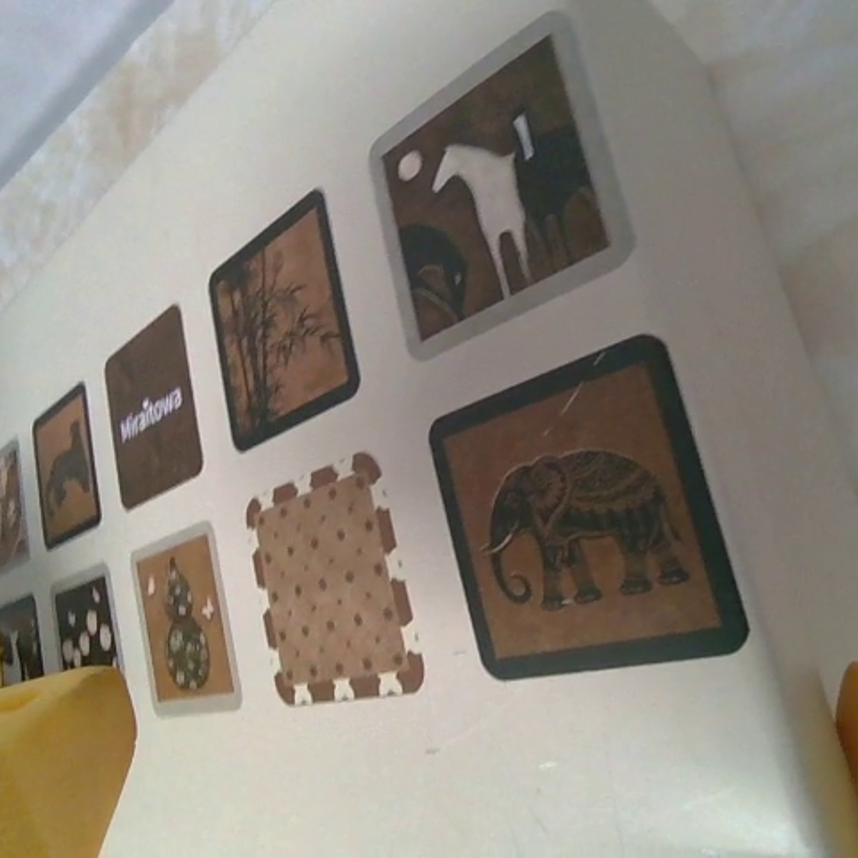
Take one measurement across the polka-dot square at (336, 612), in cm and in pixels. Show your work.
True size ≈ 4.1 cm
Opposite edges: (309, 480), (354, 699)
Size in the image = √((354 - 309)² + (699 - 480)²) = 224 px
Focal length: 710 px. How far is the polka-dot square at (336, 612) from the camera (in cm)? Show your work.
Depth = focal length · true size / size in the image = 710 · 4.1 / 224 = 13.0 cm
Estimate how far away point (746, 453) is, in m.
0.10
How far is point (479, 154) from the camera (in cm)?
11.2
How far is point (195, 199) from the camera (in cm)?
16.2
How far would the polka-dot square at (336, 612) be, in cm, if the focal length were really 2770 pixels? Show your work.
Depth = focal length · true size / size in the image = 2770 · 4.1 / 224 = 50.7 cm
